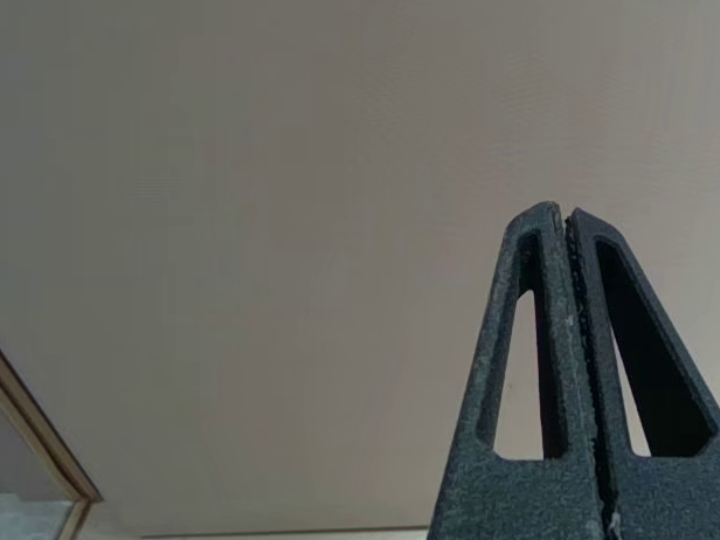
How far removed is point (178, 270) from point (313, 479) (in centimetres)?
30.2

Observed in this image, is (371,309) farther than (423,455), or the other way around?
(423,455)

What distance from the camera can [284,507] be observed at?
87.0 cm

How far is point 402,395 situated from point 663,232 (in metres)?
0.291

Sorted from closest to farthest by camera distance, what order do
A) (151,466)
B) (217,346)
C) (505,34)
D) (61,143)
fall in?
(505,34)
(61,143)
(217,346)
(151,466)

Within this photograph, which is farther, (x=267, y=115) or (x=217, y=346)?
(x=217, y=346)

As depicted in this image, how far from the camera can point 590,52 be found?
0.478 m

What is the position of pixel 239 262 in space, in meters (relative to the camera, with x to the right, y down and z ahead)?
(-0.093, -0.006, 0.637)

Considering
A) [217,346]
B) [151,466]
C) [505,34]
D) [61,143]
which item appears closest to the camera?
[505,34]

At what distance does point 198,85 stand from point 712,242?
400 mm

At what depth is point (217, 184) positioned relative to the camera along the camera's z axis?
588 millimetres

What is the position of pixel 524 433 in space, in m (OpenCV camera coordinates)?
(0.163, 0.162, 0.738)

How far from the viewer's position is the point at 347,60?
50.7 cm

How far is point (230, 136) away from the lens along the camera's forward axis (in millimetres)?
558

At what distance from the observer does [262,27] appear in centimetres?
50.1

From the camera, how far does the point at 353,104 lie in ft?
1.734

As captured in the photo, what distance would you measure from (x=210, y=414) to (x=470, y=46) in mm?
453

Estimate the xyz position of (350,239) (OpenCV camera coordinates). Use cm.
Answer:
(-0.5, -2.4, 60.8)

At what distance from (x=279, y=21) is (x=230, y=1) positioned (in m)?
0.031

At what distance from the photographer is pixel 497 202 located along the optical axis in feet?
1.860

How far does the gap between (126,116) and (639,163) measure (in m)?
0.363

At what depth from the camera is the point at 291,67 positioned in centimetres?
51.7

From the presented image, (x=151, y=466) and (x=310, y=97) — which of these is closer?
(x=310, y=97)
